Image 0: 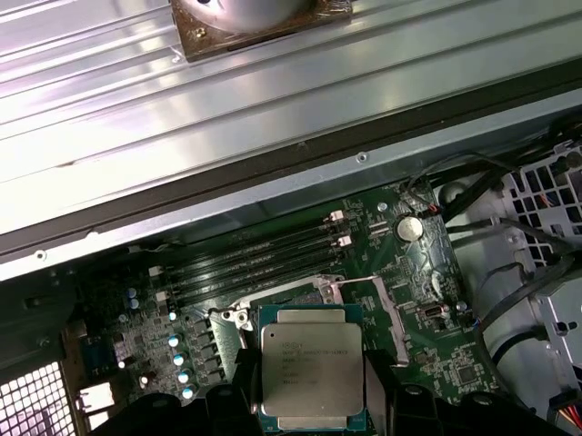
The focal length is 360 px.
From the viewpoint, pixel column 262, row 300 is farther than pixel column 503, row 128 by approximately 13.3 cm.
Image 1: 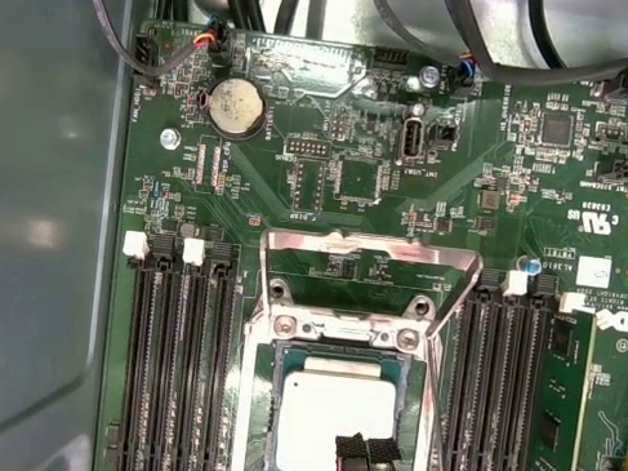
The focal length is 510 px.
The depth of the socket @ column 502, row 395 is 19.2 cm.
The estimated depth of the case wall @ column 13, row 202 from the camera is 13.5 cm.
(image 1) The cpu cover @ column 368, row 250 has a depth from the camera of 19.5 cm.
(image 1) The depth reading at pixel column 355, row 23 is 21.1 cm.
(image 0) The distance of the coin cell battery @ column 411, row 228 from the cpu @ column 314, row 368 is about 17.4 cm.
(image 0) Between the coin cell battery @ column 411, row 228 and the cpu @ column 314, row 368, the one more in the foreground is the cpu.
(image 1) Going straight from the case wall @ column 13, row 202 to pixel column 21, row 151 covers 1.3 cm.
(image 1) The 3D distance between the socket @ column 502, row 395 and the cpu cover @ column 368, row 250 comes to 7.7 cm.
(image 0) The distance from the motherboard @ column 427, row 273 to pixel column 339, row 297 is 7.4 cm.
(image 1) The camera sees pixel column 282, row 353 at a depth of 19.2 cm.
